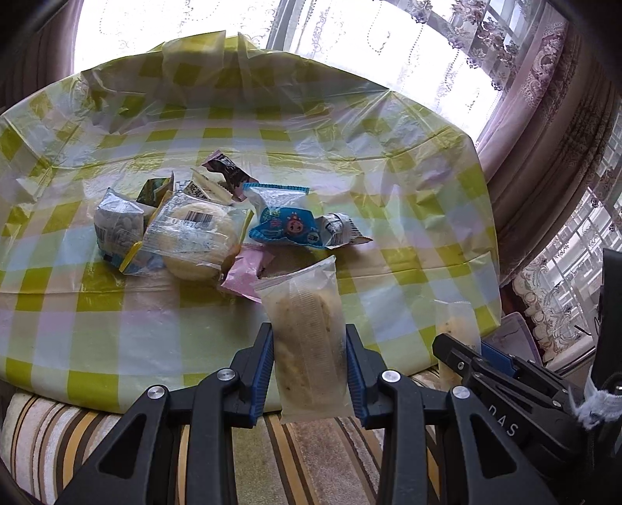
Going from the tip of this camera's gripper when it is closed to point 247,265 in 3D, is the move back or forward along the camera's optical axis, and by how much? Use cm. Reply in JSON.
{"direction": "forward", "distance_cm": 5.5}

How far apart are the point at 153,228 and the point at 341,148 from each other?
14.81 inches

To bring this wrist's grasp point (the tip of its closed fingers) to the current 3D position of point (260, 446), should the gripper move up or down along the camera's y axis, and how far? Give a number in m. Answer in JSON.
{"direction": "down", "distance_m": 0.077}

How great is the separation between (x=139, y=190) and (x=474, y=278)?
1.631 feet

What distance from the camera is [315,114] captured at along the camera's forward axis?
472 millimetres

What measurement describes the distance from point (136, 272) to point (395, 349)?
250 mm

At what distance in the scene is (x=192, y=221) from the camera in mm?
183

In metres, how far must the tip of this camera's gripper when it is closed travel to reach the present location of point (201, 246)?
0.11

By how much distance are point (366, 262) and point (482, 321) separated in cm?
19.6

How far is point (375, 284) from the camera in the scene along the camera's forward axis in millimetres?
251

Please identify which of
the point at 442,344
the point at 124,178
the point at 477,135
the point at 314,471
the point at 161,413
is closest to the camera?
the point at 161,413

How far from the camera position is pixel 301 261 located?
0.793ft

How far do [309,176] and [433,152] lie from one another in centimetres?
24.9

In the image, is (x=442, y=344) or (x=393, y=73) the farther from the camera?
(x=393, y=73)

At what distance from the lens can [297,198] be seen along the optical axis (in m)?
0.23

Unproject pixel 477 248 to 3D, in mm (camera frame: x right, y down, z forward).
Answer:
(277, -33, 315)

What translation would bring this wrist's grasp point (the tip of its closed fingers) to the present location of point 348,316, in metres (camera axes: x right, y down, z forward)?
(0.039, 0.010, 0.088)

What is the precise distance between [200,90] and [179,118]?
0.09 meters

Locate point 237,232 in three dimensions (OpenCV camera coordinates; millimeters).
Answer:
(-59, -31, 198)

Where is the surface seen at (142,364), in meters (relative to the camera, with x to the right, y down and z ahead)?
(-0.126, 0.074, 0.142)

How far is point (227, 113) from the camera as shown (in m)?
0.44

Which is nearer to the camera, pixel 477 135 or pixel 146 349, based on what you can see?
pixel 146 349

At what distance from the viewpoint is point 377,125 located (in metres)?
0.44

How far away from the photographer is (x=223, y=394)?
68 mm

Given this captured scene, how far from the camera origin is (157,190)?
200 mm

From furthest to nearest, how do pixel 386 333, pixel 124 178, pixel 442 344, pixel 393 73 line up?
pixel 393 73 → pixel 124 178 → pixel 386 333 → pixel 442 344

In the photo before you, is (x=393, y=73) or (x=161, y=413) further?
(x=393, y=73)
